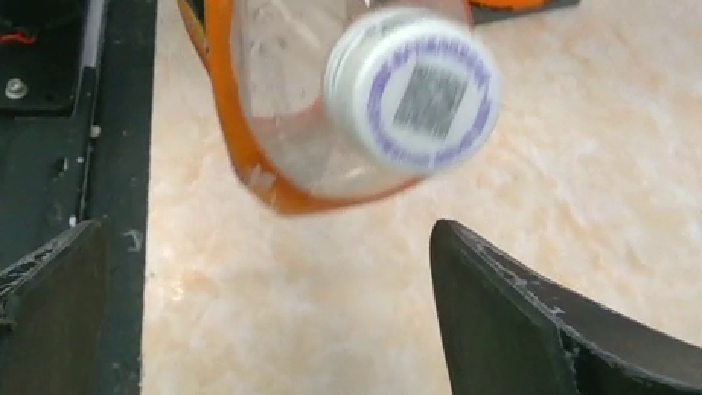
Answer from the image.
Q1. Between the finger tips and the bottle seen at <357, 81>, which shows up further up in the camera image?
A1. The bottle seen at <357, 81>.

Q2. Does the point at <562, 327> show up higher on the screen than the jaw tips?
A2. No.

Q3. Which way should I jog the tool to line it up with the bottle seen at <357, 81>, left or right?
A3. Right.

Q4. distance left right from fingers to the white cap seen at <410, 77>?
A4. 2.5 centimeters to the right.

